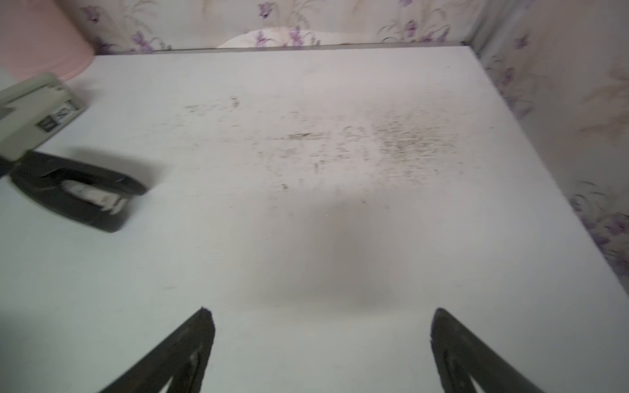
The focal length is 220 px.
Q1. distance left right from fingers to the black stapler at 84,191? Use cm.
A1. left 20.6 cm

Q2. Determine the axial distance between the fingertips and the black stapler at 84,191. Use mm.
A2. 112 mm

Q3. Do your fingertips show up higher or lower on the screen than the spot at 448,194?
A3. lower

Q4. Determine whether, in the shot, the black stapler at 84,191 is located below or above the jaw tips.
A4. above

